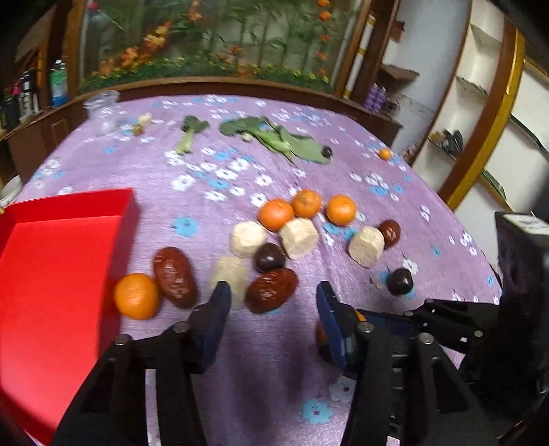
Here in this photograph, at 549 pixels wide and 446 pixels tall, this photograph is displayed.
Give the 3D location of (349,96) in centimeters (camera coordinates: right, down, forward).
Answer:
(60.9, -108.5, 136.6)

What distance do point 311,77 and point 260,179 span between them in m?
1.340

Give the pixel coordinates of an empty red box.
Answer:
[51,274]

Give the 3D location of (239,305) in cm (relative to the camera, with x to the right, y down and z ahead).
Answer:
(-2.6, 5.7, 15.2)

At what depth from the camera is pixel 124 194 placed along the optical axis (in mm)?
165

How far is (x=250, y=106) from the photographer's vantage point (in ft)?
1.638

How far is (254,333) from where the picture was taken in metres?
0.139

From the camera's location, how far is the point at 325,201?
0.880 feet

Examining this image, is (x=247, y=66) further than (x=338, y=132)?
Yes

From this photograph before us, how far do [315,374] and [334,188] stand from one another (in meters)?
0.245

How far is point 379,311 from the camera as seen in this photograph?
0.171 metres

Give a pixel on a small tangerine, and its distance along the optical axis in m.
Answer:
(385, 153), 0.443 m

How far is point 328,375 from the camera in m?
0.125

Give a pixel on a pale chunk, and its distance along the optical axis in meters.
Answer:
(231, 274), 0.158 meters

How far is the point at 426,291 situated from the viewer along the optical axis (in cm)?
19.8

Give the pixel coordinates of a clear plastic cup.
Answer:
(103, 110)

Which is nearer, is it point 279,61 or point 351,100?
point 279,61

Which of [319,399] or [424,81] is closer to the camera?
[319,399]

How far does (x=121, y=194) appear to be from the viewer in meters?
0.165

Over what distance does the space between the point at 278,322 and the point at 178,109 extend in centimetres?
51.6

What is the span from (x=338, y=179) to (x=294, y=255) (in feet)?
0.624

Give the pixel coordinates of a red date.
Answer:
(271, 290)
